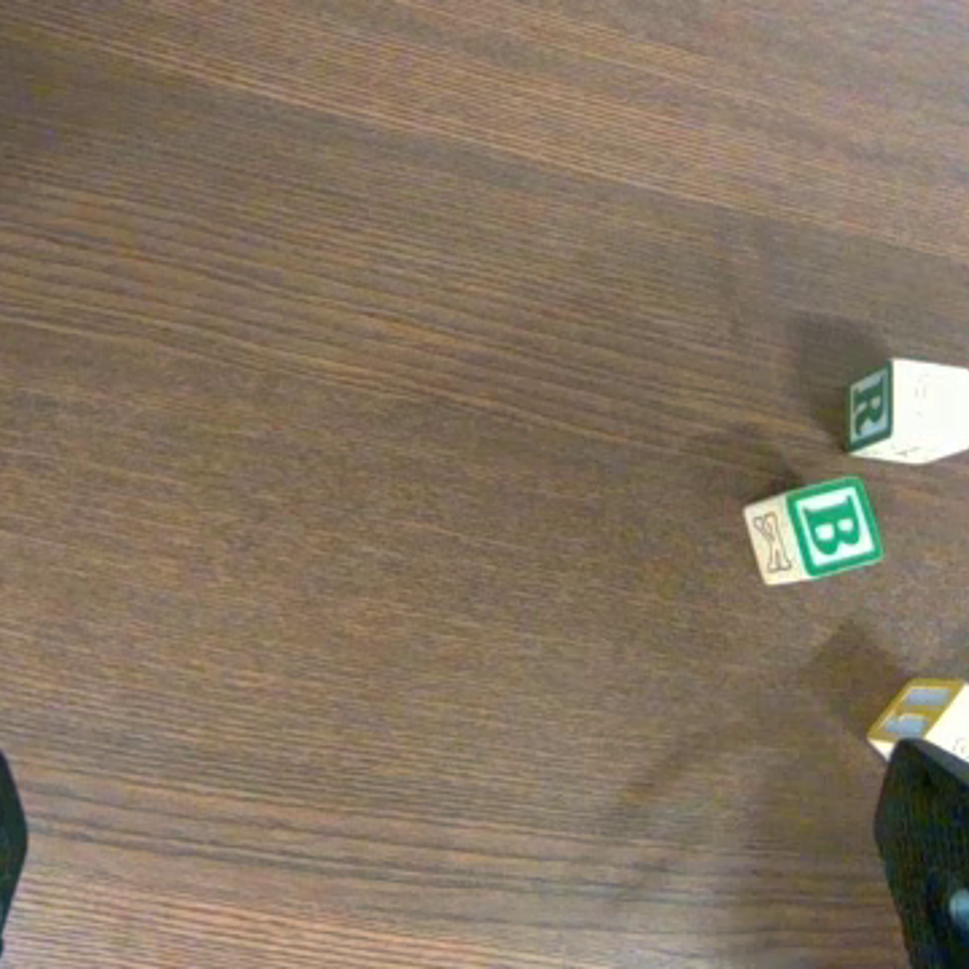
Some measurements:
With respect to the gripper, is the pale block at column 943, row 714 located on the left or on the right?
Right.
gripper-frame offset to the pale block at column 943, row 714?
Right 0.162 meters; down 0.122 meters; forward 0.155 meters.
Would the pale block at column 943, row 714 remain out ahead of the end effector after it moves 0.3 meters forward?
No.
